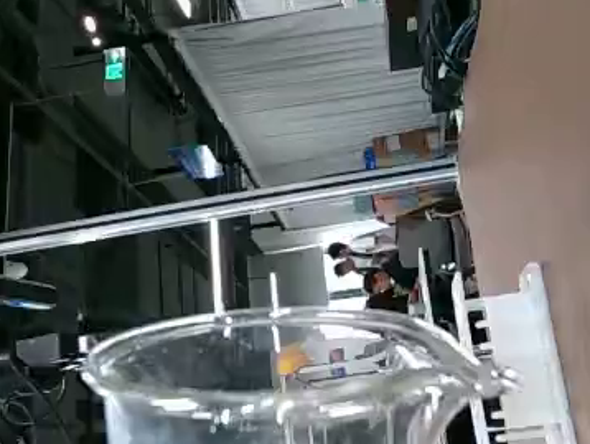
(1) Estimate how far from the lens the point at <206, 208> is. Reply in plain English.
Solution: The range from the camera to the point at <206, 208> is 136.2 centimetres.
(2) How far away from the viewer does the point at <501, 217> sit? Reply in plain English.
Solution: Measured from the camera, the point at <501, 217> is 89.2 centimetres away.
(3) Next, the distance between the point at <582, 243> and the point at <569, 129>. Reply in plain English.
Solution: A straight line from the point at <582, 243> to the point at <569, 129> would be 9.9 centimetres long.
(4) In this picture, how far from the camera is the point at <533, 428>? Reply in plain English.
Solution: The camera sees the point at <533, 428> at a depth of 68.4 centimetres.
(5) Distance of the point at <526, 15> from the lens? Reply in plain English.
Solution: From the lens, the point at <526, 15> is about 62.4 centimetres away.
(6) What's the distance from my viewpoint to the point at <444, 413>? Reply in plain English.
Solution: Relative to the camera, the point at <444, 413> sits at a depth of 11.2 centimetres.
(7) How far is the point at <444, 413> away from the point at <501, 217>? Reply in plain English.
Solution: The segment joining the point at <444, 413> and the point at <501, 217> has a length of 82.5 centimetres.
